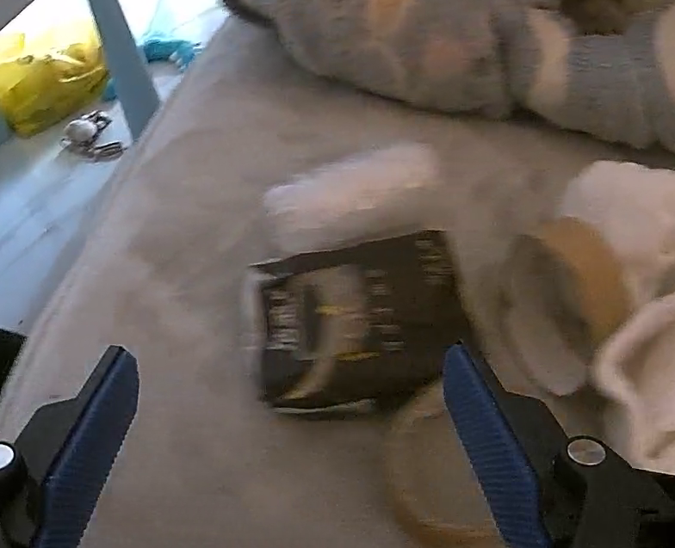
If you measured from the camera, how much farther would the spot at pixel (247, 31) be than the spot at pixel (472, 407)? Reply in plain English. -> The additional distance from the camera to the spot at pixel (247, 31), beyond the spot at pixel (472, 407), is 9.5 inches.
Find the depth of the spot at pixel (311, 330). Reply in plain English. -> The image puts the spot at pixel (311, 330) at a depth of 6.2 inches.
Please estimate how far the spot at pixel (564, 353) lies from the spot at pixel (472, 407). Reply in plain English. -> Taking depth into account, the spot at pixel (564, 353) and the spot at pixel (472, 407) are 3.6 inches apart.
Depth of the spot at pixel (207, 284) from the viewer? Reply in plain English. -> From the lens, the spot at pixel (207, 284) is about 7.9 inches away.
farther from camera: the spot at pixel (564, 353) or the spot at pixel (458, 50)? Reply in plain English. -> From the camera's viewpoint, the farther of the spot at pixel (564, 353) and the spot at pixel (458, 50) is the spot at pixel (458, 50).
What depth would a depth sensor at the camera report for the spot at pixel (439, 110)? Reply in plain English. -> The image puts the spot at pixel (439, 110) at a depth of 10.5 inches.
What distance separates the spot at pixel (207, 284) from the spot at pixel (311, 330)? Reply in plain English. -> The distance of the spot at pixel (207, 284) from the spot at pixel (311, 330) is about 2.5 inches.
